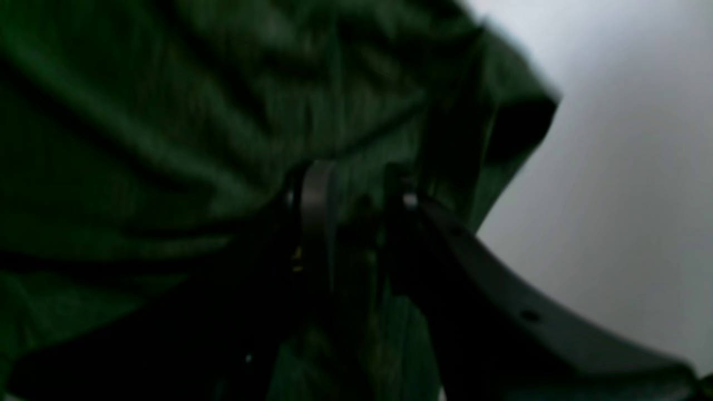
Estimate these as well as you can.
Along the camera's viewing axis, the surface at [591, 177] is 13.4 cm out.
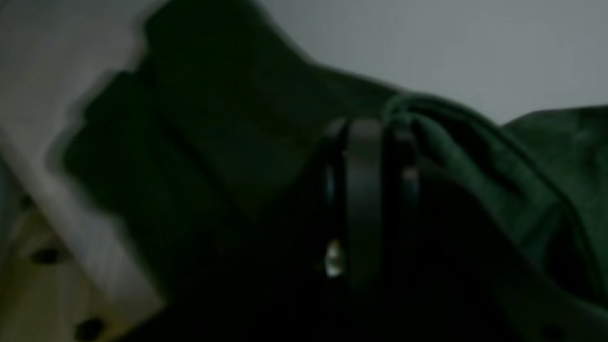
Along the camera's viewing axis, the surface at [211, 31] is 34.8 cm out.
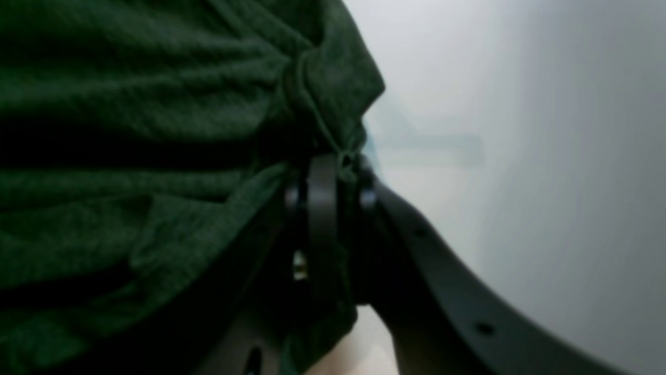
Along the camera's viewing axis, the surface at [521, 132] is 13.6 cm out.
